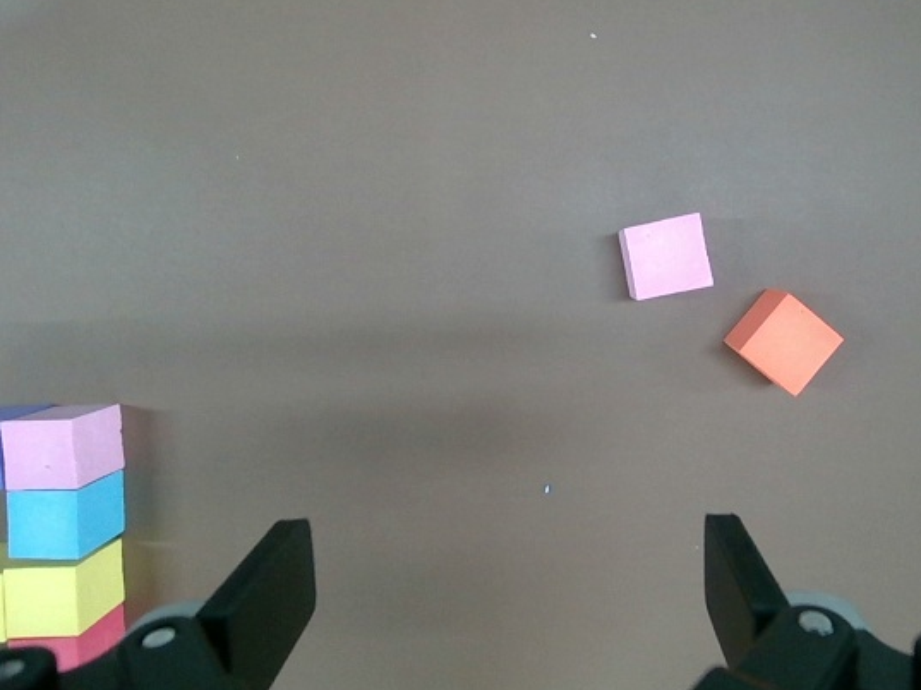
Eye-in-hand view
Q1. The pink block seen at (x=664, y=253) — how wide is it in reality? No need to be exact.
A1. 65 mm

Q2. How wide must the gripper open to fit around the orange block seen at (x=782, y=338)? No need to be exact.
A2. 76 mm

